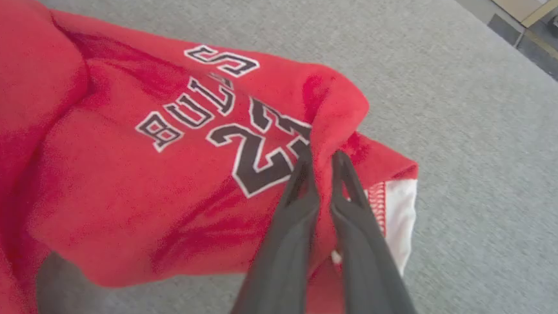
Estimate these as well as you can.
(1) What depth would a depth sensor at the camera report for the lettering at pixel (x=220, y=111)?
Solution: The camera is 13.4 cm from the lettering at pixel (x=220, y=111).
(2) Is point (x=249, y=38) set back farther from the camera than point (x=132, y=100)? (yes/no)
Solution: yes
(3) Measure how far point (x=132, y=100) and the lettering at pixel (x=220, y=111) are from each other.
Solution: Looks like 3.8 cm.
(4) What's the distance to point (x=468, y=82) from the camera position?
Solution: That's 19.1 cm.
